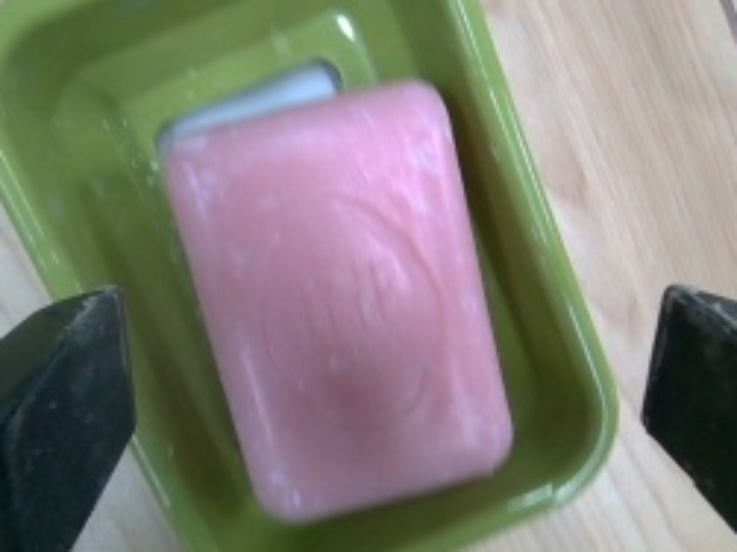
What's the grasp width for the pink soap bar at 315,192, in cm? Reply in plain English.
The physical width of the pink soap bar at 315,192 comes out to 4.9 cm.

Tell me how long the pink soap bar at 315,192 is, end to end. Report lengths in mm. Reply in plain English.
Tip to tip, the pink soap bar at 315,192 measures about 72 mm.

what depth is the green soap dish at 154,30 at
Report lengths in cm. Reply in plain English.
Looking through the camera, the green soap dish at 154,30 is about 12.4 cm away.

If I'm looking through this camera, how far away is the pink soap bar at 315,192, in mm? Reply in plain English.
The camera is separated from the pink soap bar at 315,192 by 109 mm.

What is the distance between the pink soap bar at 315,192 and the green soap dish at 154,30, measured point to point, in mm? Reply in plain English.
From the pink soap bar at 315,192 to the green soap dish at 154,30 it is 50 mm.

